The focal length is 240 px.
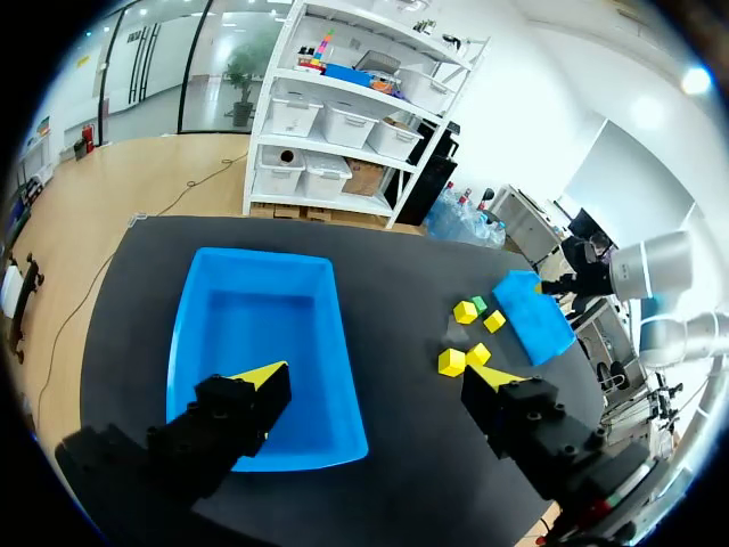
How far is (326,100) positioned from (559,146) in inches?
108.67

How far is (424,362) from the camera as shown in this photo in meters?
0.33

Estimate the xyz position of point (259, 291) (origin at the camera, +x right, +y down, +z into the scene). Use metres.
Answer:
(-0.155, 0.017, 0.293)

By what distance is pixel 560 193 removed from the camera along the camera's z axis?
8.490 ft

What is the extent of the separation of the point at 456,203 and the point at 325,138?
3.812 ft

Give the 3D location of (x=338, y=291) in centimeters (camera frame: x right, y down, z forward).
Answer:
(-5.5, 1.9, 35.8)

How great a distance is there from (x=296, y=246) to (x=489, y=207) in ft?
9.03

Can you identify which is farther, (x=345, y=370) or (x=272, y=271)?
(x=272, y=271)

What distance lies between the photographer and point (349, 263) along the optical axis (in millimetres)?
405

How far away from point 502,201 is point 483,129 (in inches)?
39.27

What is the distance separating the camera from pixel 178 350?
152mm

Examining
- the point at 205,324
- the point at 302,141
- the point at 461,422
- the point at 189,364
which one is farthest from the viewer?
the point at 302,141

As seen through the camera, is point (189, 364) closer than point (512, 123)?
Yes

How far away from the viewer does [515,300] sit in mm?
479

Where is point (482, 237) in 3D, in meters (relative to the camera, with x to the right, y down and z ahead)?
(0.827, -0.319, 1.715)

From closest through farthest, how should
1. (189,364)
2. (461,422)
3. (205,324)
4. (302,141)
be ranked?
(189,364) < (205,324) < (461,422) < (302,141)

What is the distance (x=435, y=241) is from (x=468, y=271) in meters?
0.11

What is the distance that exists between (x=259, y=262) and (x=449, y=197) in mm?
1921

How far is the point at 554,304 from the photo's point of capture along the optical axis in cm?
51.1

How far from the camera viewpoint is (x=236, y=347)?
0.24 meters

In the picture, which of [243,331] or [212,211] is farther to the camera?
[212,211]

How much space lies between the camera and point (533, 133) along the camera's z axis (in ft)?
6.07

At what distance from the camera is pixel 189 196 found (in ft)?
4.01
